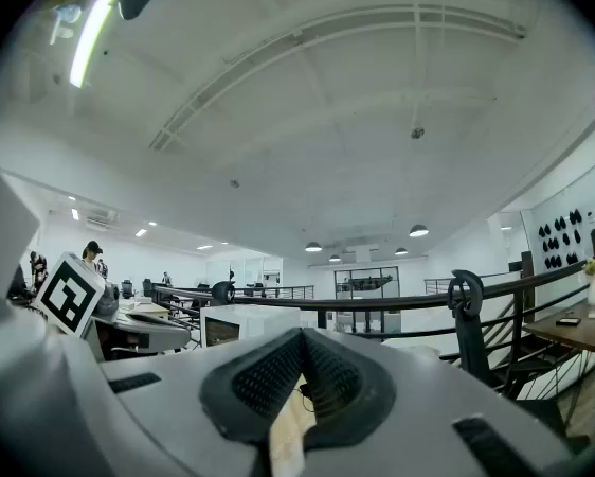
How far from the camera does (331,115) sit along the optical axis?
2.131 m

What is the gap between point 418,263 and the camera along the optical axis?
19.161ft

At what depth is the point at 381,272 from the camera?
21.479ft

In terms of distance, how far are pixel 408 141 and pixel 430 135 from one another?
421 mm

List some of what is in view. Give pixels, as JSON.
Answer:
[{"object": "bag", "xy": [306, 390]}]

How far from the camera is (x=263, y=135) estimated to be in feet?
8.122

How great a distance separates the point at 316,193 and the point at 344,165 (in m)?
1.020

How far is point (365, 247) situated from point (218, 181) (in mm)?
5632

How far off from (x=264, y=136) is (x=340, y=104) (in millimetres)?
1326

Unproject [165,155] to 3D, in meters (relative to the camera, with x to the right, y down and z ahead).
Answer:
(-2.247, -1.438, 2.169)

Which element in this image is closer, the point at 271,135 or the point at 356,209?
the point at 271,135

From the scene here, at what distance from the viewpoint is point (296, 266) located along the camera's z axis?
711.1 cm

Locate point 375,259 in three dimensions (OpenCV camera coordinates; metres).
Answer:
(3.359, 0.874, 6.445)

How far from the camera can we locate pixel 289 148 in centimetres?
274.7

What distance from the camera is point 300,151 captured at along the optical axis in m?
2.795

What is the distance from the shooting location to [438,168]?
2592 millimetres

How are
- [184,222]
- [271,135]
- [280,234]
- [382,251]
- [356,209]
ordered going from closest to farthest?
[271,135]
[184,222]
[356,209]
[280,234]
[382,251]

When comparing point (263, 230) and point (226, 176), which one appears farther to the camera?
point (263, 230)
